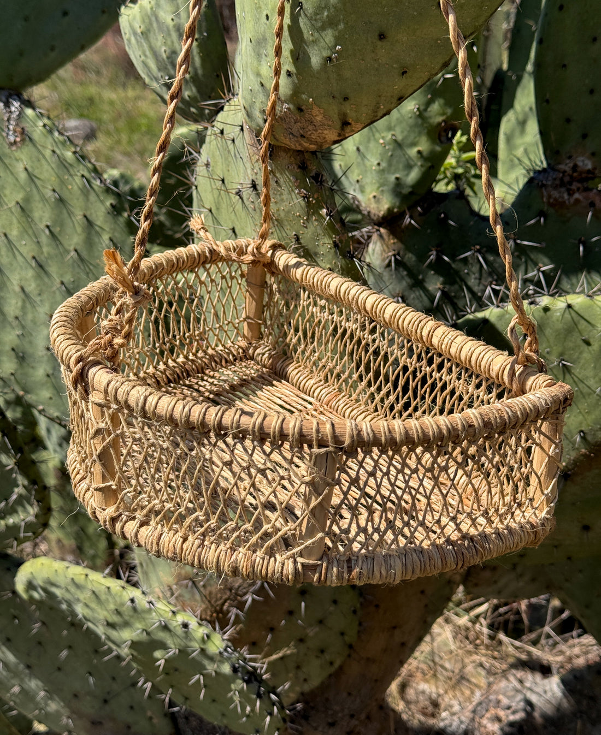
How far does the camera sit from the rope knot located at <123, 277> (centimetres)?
87.4

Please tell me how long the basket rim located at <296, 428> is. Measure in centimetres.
37.1

